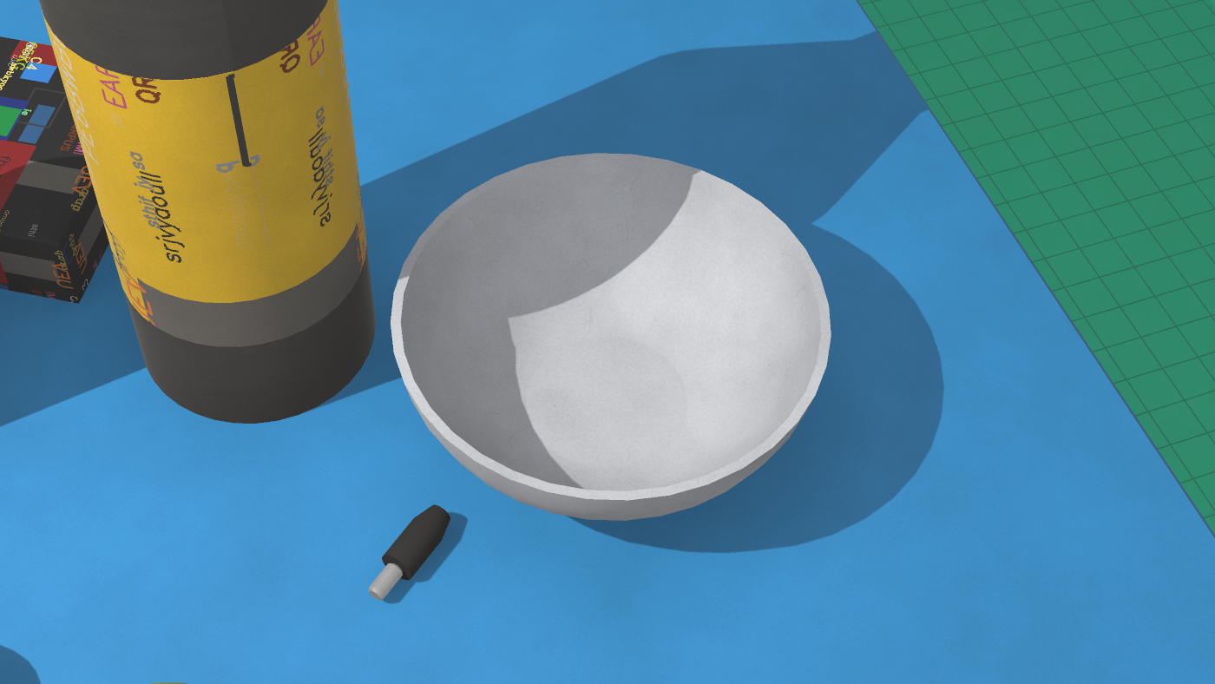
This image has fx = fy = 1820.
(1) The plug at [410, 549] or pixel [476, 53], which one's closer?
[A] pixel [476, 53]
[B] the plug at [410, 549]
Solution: B
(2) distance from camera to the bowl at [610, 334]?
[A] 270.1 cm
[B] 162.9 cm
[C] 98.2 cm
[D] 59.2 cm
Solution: D
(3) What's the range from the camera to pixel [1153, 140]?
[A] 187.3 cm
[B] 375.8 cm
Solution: A
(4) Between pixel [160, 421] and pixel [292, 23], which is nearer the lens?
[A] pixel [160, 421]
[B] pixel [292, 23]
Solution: B
